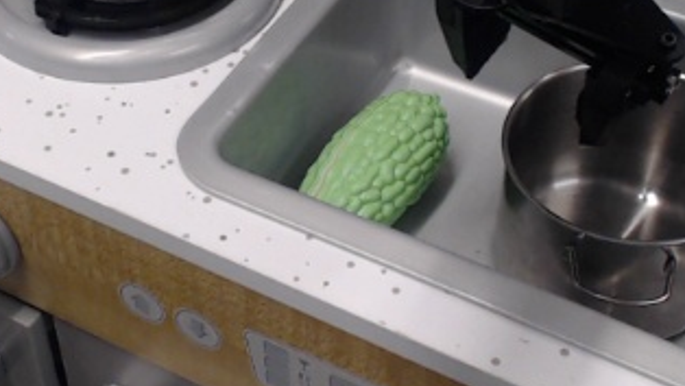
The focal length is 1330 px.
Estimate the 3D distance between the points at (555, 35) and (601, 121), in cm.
3.5
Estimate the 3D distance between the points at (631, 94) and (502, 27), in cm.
7.5
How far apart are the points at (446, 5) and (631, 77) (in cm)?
7.4
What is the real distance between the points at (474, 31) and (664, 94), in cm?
7.8
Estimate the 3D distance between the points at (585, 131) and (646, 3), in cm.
6.0
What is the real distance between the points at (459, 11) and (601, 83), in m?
0.059
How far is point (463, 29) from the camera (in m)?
0.485
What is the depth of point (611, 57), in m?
0.451
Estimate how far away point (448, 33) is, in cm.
49.6
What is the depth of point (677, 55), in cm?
43.3
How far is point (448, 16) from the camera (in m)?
0.485
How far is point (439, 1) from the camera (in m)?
0.481
